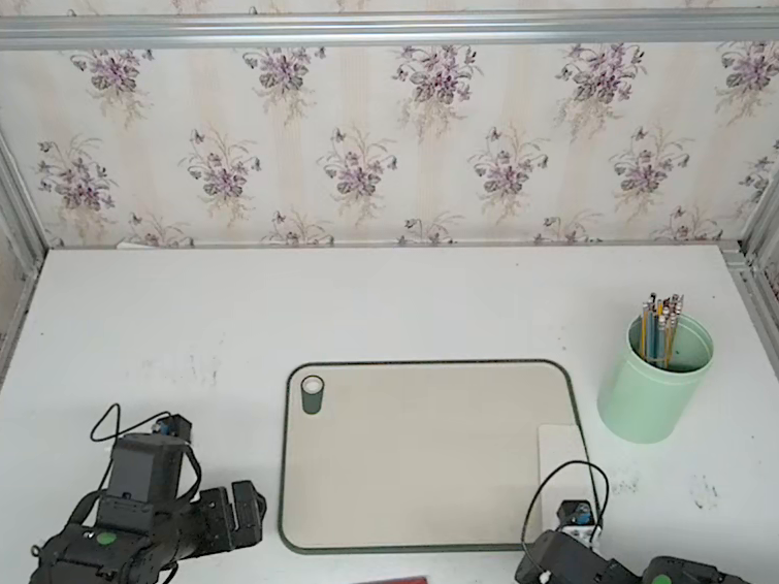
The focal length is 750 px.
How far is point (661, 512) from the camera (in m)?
0.95
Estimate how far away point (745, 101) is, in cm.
108.5
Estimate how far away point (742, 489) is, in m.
0.96
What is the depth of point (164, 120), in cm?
110.9
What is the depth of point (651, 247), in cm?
126.6
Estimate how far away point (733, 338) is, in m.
1.13
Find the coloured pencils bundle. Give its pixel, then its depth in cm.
(659, 315), 90.7 cm
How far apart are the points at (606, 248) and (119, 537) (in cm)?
92.7
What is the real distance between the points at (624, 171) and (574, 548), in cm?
71.6
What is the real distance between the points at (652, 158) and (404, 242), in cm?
41.0
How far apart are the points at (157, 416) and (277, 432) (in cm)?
22.2
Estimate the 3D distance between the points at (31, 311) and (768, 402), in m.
1.08
